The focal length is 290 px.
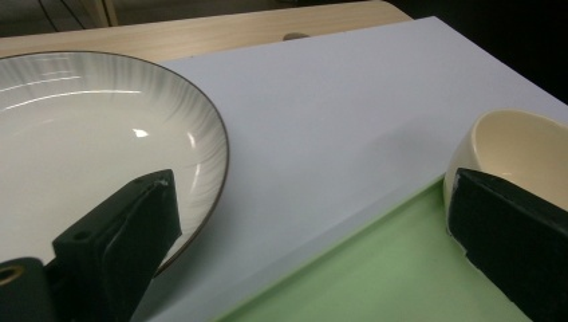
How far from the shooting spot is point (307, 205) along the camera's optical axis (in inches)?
7.89

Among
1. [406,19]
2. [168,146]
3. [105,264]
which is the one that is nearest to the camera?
[105,264]

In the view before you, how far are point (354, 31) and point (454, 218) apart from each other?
0.335m

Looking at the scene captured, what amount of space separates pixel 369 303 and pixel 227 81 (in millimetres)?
205

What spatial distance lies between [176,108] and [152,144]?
0.031m

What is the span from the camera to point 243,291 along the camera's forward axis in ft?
0.522

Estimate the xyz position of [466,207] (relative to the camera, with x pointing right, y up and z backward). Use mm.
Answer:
(49, -12, -77)

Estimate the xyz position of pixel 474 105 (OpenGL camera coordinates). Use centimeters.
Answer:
(21.1, 6.2, -31.9)

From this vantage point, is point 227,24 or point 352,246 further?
point 227,24

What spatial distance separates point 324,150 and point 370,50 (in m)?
0.179

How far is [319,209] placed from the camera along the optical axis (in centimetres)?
20.0

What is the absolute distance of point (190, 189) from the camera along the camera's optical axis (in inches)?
6.97

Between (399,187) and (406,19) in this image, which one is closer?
(399,187)

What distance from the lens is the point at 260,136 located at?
0.751 feet

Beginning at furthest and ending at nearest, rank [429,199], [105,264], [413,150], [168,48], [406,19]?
[406,19] > [168,48] > [413,150] > [429,199] > [105,264]

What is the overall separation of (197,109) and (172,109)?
2.2cm

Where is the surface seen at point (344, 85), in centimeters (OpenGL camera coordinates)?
(6.1, 7.6, -29.1)

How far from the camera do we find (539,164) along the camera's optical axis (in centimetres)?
21.6

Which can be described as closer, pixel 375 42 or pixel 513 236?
pixel 513 236

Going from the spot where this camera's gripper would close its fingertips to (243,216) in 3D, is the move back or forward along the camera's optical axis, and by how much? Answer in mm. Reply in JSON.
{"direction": "forward", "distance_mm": 72}

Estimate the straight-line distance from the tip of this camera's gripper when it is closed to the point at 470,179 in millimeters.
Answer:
55

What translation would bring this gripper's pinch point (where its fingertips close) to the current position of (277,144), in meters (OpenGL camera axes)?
(-0.014, 0.021, -0.114)

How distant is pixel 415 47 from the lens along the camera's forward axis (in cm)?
37.2

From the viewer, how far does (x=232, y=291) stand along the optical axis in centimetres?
15.8

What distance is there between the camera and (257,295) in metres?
0.147

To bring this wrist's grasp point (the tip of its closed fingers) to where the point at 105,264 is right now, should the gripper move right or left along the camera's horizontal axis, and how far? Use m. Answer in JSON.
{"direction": "left", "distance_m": 0.045}

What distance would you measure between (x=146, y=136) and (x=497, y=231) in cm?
20.0
